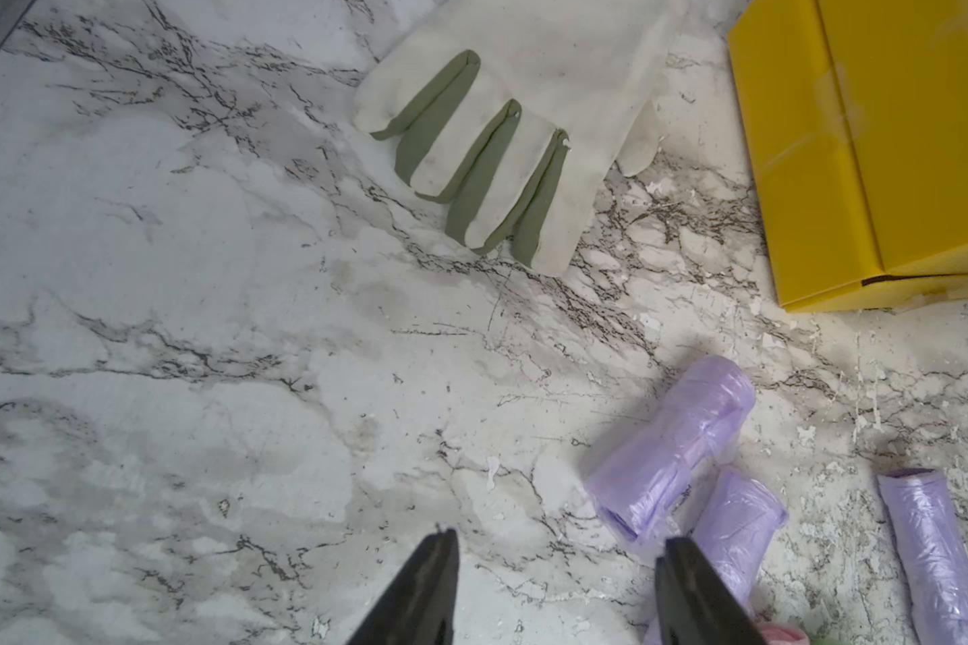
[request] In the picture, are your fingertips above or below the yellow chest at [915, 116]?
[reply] Below.
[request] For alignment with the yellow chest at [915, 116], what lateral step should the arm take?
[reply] Right: 17.5 centimeters.
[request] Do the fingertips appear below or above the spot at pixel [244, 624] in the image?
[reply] Above.
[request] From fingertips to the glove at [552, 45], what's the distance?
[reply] 28.3 centimeters.
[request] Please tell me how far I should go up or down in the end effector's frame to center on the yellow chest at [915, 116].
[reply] Up: 6.2 centimeters.
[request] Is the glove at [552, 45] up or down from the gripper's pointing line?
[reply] Up.
